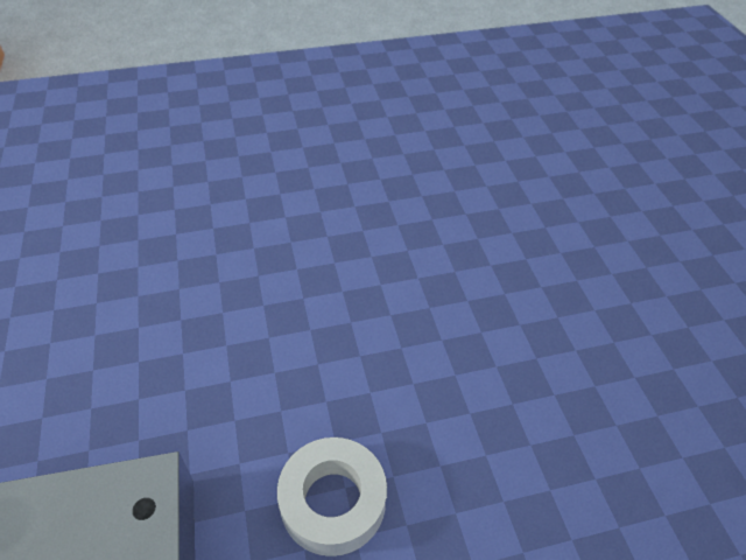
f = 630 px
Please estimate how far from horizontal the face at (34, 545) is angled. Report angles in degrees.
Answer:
Approx. 0 deg
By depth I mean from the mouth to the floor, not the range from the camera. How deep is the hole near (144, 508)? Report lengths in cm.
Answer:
Approx. 1.7 cm
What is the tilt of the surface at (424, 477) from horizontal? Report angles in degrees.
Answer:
Approx. 0 deg
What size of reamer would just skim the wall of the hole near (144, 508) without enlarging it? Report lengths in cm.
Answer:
Approx. 1.2 cm
